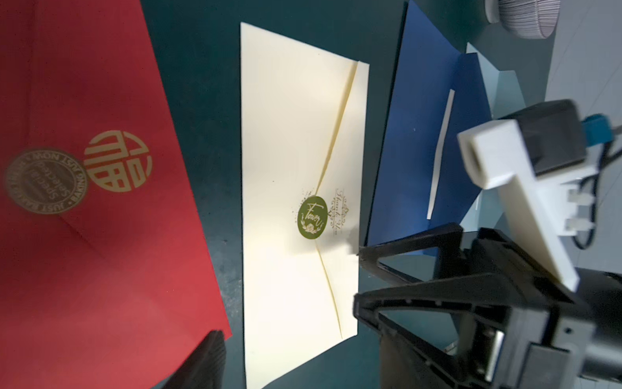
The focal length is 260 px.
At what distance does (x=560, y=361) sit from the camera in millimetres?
119

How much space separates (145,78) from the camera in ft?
0.395

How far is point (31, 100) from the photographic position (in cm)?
9.8

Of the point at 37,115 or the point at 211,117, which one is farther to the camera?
the point at 211,117

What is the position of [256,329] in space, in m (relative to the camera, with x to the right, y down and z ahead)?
(-0.037, 0.085, 0.176)

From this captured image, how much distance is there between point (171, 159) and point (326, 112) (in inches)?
4.31

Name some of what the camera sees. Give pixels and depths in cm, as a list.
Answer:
- green sticker (313, 217): 19.6 cm

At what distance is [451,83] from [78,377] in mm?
376

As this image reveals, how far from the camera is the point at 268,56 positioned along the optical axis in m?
0.159

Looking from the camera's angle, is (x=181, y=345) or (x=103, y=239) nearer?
(x=103, y=239)

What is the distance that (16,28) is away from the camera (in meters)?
0.094

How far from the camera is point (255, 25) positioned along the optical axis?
5.96 inches

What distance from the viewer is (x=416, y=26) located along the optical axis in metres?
0.250

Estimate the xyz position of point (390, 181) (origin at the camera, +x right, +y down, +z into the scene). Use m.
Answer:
(0.074, -0.012, 0.251)

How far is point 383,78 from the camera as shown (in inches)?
9.03

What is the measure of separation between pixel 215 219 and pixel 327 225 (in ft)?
0.291

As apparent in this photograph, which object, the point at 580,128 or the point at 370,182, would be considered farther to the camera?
the point at 370,182

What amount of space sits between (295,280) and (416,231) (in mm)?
163
